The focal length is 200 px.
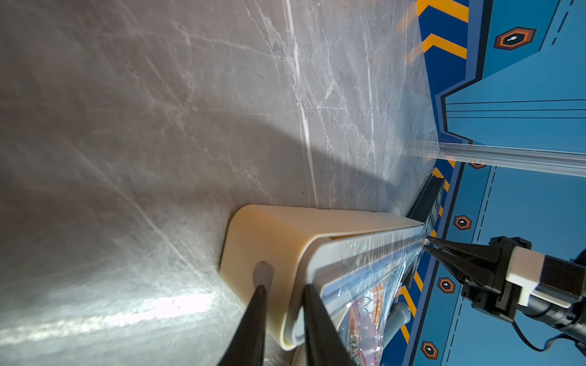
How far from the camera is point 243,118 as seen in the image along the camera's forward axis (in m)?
0.12

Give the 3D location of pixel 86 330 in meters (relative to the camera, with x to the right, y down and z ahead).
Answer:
(-0.084, 0.059, 0.086)

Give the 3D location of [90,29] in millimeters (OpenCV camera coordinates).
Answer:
(-68, -49, 71)

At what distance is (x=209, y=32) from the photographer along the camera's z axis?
99 millimetres

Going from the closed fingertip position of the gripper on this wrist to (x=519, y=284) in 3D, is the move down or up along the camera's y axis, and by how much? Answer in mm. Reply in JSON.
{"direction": "down", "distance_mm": 60}

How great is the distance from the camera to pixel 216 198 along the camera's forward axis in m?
0.12

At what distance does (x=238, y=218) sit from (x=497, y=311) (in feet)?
1.18

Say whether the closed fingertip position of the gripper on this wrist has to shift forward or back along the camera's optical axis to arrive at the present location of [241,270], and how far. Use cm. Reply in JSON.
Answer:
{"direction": "forward", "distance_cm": 2.1}

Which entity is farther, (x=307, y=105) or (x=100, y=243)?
(x=307, y=105)

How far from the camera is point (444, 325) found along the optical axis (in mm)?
637

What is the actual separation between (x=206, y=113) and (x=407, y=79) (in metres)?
0.34

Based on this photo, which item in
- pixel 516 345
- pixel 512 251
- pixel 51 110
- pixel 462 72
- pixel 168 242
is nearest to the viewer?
pixel 51 110

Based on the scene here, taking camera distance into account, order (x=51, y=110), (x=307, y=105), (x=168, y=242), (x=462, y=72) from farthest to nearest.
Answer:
(x=462, y=72) > (x=307, y=105) > (x=168, y=242) > (x=51, y=110)

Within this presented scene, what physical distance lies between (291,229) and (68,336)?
10.0 cm

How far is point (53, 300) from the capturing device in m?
0.08

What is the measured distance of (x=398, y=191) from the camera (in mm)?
409

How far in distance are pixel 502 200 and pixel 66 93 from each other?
929 mm

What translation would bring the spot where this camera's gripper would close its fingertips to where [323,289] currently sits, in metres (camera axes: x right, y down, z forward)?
(0.019, 0.003, 0.012)

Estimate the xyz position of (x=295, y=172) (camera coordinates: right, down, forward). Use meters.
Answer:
(0.007, -0.005, 0.167)

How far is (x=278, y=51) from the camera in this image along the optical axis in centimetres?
13.1

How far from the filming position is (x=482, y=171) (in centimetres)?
67.2

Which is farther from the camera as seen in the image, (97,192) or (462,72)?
(462,72)

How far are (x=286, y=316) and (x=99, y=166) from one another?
0.319 feet

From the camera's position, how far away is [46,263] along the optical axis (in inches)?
2.92

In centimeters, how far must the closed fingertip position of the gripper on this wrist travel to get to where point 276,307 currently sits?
0.8

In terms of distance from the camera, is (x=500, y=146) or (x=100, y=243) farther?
(x=500, y=146)

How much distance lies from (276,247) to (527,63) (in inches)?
21.38
